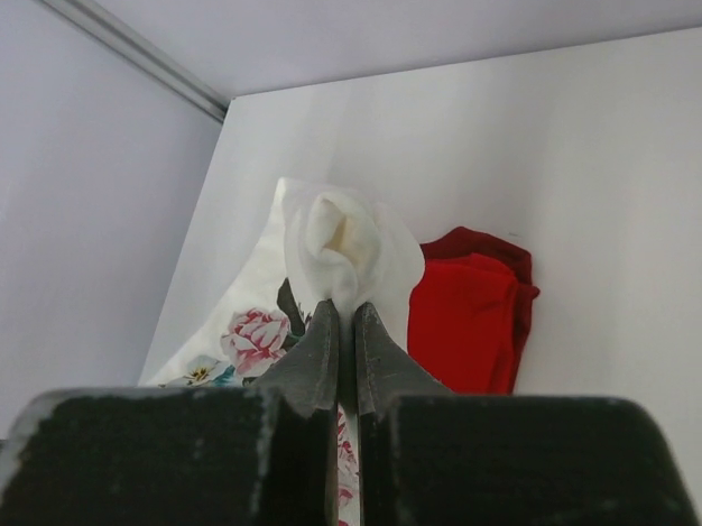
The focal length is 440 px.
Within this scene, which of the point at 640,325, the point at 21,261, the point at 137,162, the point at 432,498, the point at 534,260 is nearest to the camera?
the point at 432,498

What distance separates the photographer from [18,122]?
485 millimetres

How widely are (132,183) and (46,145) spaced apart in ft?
0.352

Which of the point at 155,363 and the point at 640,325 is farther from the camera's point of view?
the point at 155,363

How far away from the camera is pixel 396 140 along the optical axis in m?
0.456

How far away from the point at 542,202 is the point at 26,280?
0.556 metres

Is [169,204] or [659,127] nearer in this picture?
[659,127]

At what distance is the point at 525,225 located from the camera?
0.355 metres

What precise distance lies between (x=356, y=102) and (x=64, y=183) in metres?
0.362

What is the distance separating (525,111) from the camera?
1.263ft

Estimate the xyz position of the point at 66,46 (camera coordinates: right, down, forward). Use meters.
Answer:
(-0.332, -0.252, 0.512)

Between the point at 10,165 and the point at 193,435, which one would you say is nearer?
the point at 193,435

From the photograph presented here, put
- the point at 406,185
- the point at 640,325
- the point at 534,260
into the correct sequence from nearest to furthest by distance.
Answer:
the point at 640,325
the point at 534,260
the point at 406,185

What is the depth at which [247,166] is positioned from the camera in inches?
22.86

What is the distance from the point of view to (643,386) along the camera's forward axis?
281 mm

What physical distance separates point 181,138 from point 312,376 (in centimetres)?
63.9

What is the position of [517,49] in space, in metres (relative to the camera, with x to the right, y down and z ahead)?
(0.150, -0.192, 0.393)

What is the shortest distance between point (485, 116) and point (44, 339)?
0.557 m

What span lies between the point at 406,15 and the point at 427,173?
0.459 ft

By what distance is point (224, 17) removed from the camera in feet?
1.509

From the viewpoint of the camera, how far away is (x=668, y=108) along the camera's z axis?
322mm

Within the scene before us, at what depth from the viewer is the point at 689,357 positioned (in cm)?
27.3

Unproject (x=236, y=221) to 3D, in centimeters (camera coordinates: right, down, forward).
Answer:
(-14.5, -5.3, 56.1)
